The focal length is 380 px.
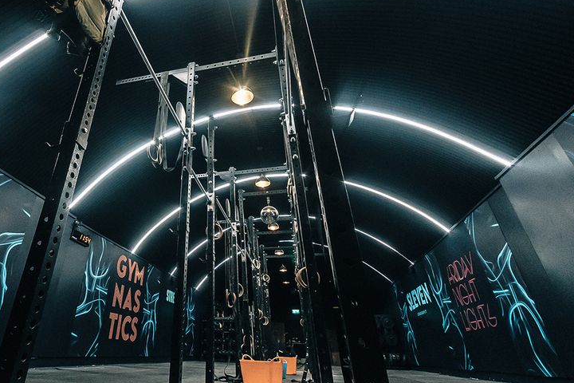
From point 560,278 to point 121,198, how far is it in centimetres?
1059

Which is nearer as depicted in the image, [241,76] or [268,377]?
[268,377]

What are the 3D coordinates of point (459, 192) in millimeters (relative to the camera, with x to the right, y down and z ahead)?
(4326, -140, 11988)

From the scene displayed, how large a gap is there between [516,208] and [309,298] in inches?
252

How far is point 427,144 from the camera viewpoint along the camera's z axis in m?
10.6

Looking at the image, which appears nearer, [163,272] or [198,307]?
[163,272]

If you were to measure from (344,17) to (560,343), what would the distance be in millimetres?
7773

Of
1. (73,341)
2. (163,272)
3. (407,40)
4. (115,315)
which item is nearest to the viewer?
(407,40)

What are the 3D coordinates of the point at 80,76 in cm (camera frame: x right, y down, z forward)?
(-139, -77, 222)

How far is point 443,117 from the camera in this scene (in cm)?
948

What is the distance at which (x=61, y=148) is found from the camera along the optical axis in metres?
1.90

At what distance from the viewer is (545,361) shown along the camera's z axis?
10.3m

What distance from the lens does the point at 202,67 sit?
7084mm

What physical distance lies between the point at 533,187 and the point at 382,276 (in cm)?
1334

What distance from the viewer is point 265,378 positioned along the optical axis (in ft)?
15.2

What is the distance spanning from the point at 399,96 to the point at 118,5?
7.67 metres

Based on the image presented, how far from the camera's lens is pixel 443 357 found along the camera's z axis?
16640mm

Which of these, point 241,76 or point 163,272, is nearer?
point 241,76

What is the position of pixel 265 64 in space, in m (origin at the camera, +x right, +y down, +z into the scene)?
(-0.61, -2.96, 8.57)

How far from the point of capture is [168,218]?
14.3 meters

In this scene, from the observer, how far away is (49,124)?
731 centimetres

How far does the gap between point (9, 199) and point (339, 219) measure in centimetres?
902

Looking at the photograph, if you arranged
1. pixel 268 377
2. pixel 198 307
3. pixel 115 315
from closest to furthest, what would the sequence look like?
pixel 268 377
pixel 115 315
pixel 198 307
